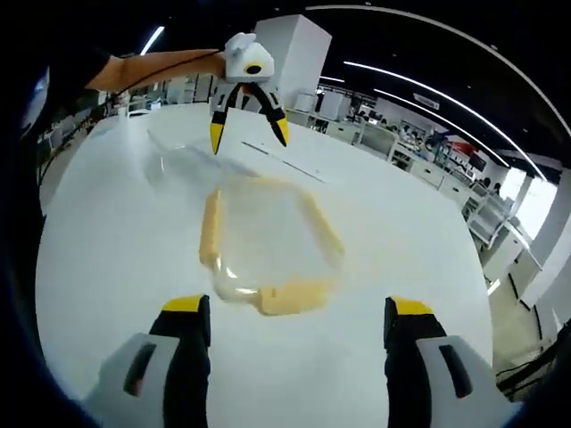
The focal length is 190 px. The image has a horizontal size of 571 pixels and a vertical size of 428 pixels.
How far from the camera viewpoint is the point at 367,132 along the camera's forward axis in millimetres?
1939

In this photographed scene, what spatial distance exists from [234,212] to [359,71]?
20.011 ft

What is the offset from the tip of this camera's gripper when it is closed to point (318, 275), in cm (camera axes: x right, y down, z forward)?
(1.3, 0.7, 6.9)

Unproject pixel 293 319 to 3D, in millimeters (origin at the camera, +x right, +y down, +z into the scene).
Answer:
(-2, 90, 148)

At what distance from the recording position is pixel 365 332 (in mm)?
147

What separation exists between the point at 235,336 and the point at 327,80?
251.71 inches

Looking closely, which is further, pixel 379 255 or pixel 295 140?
pixel 295 140

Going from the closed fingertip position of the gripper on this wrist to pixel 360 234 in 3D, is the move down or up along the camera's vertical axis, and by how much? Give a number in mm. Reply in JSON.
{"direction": "up", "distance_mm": 30}

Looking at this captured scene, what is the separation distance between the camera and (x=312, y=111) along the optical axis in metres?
2.605

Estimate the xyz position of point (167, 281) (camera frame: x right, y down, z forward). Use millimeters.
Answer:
(-122, 61, 141)

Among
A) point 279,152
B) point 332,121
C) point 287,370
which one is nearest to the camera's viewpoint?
point 287,370

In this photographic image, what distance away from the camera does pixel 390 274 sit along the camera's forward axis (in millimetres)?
219

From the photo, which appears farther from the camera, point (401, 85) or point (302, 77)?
point (401, 85)

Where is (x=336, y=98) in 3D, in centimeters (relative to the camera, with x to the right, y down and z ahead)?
(55.8, -161.5, 214.9)

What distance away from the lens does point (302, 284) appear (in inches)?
7.01

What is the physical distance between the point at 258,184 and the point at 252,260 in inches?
6.92

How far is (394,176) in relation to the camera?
2.135 feet

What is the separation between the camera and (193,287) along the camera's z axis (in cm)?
14.7

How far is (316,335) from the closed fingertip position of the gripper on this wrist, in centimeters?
4.9

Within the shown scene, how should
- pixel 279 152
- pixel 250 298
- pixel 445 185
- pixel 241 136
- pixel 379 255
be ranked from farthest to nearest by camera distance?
pixel 445 185 → pixel 241 136 → pixel 279 152 → pixel 379 255 → pixel 250 298

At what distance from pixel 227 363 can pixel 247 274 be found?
9.1 cm

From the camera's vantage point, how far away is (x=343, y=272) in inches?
8.15

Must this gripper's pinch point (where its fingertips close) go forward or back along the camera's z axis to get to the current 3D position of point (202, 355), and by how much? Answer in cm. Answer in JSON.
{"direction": "back", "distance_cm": 7.4}

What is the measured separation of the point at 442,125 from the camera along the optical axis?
3.582 m

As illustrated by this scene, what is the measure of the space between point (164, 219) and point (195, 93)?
23.752 feet

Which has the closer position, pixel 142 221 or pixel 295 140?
pixel 142 221

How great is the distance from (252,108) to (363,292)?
198.4cm
